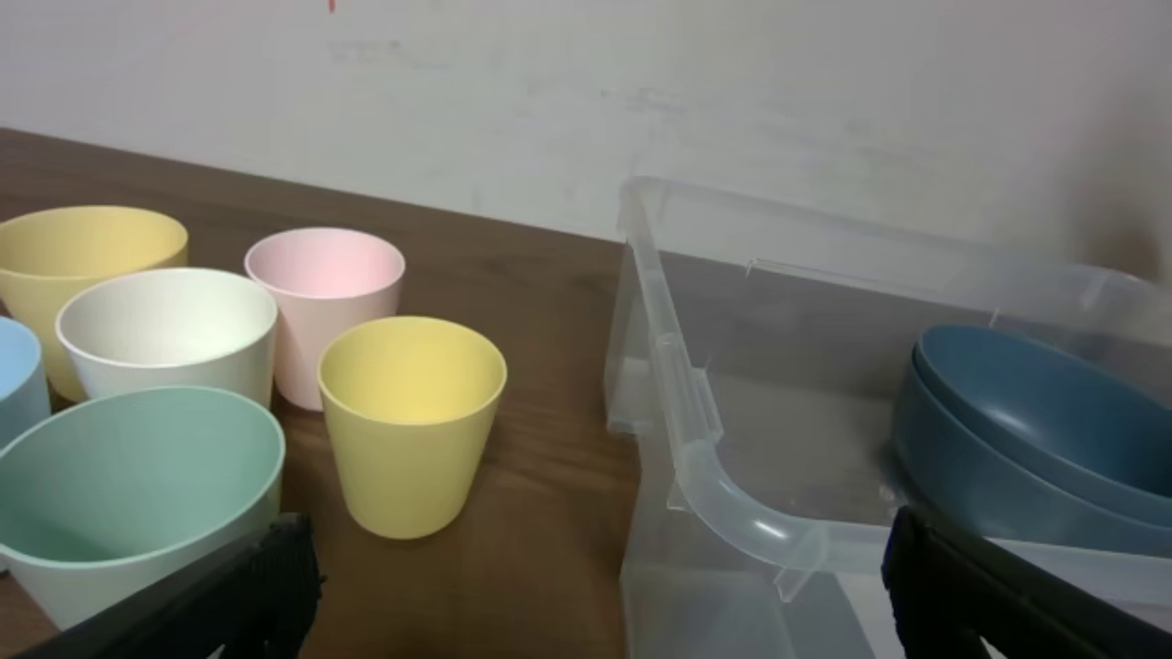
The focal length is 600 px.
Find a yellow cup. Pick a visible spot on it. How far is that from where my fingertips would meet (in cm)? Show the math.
Where the fingertips would meet: pixel (585, 541), depth ≈ 9.5 cm
Yellow cup: pixel (412, 374), depth ≈ 29.3 cm
Forward = object depth - fingertip depth = 29.3 - 9.5 = 19.8 cm
Right of the fingertips ≈ -8.7 cm
Down from the fingertips ≈ -1.2 cm
Total distance = sqrt(forward^2 + right^2 + down^2) = sqrt(19.8^2 + (-8.7)^2 + (-1.2)^2) = 21.7 cm
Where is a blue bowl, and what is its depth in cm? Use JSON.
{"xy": [1052, 410], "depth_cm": 39.8}
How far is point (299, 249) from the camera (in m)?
0.335
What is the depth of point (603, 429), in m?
0.373
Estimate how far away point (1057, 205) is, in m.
0.602
